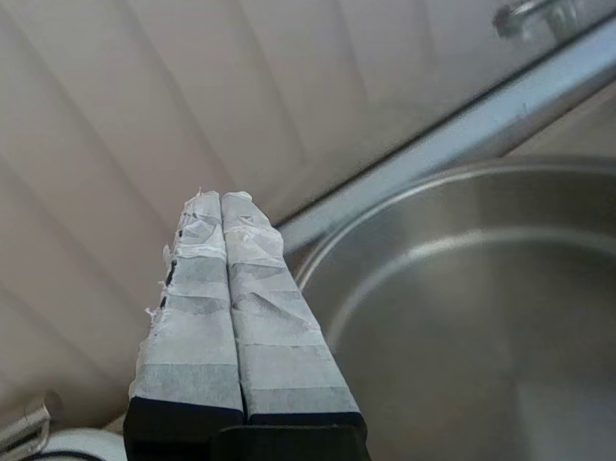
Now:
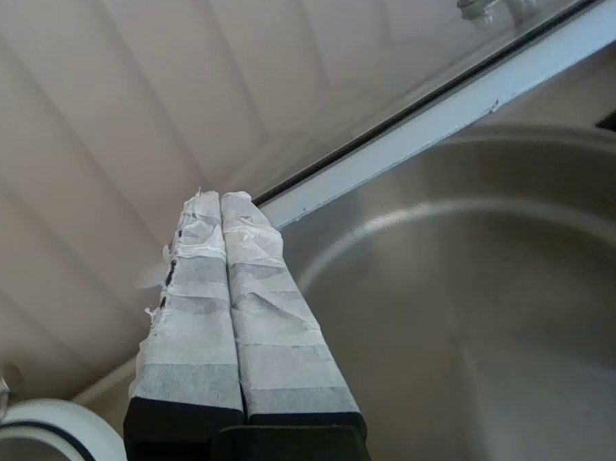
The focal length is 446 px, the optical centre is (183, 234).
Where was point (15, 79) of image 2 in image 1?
[62, 114]
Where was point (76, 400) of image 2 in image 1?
[109, 427]
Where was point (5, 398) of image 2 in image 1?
[46, 426]
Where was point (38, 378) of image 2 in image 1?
[75, 403]
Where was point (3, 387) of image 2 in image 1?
[45, 413]
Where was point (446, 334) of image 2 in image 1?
[501, 371]
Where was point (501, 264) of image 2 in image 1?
[559, 297]
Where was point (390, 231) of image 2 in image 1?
[437, 260]
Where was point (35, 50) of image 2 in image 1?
[82, 86]
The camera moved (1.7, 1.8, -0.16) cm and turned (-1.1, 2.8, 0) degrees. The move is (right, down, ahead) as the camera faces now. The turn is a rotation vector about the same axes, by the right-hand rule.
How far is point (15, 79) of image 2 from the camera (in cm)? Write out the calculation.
Match in image 1: (62, 114)
Lens distortion: small
With the camera's turn undone = (62, 114) rotated by (1.1, -2.8, 0) degrees = (38, 103)
Parallax in y = 103 - 79 = 24 px
Pixels from centre = 103 - 234 = -131 px
Depth = (focal length * move down - pixels from centre * move ahead) / parallax = (446 * 1.8 - (-131) * (-0.16)) / 24 = (802.8 - 20.96) / 24 = 781.84 / 24 = 32.6 cm
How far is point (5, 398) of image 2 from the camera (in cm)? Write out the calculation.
Match in image 1: (46, 426)
Lens distortion: small
With the camera's turn undone = (46, 426) rotated by (1.1, -2.8, 0) degrees = (23, 419)
Parallax in y = 419 - 398 = 21 px
Pixels from centre = 419 - 234 = 185 px
Depth = (focal length * move down - pixels from centre * move ahead) / parallax = (446 * 1.8 - 185 * (-0.16)) / 21 = (802.8 - (-29.6)) / 21 = 832.4 / 21 = 39.6 cm
